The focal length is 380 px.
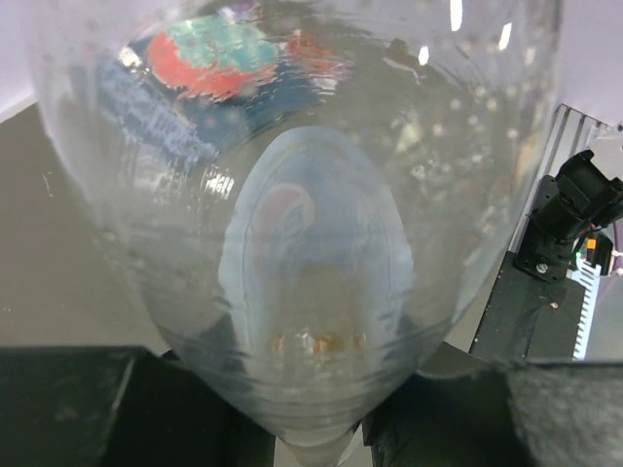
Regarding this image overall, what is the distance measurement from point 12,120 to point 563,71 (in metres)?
0.906

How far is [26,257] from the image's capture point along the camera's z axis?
1.459 ft

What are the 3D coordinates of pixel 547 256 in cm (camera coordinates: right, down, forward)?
(32.4, 3.1, 52.9)

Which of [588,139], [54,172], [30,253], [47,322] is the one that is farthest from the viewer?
[588,139]

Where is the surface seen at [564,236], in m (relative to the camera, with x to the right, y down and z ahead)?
(0.348, 0.004, 0.529)

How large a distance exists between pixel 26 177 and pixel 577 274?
0.764m

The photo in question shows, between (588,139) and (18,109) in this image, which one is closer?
(18,109)

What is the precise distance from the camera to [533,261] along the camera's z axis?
0.524 metres

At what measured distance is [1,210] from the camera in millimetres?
471

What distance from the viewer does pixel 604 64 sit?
640 millimetres

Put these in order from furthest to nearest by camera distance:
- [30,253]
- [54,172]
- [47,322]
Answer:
[54,172]
[30,253]
[47,322]

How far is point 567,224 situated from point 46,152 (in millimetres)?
726

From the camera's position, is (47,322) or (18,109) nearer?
(47,322)

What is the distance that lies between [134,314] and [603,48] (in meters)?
0.815

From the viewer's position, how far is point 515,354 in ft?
1.499

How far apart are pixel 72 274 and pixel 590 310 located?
2.151 ft

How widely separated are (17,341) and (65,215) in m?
0.159

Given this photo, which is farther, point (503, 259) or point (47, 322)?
point (503, 259)

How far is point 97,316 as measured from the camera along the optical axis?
0.421 metres

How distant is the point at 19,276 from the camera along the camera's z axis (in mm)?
432

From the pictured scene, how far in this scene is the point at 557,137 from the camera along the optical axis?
0.676 meters

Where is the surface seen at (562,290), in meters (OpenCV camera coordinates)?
(0.332, 0.076, 0.509)

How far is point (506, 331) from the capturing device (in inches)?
18.59
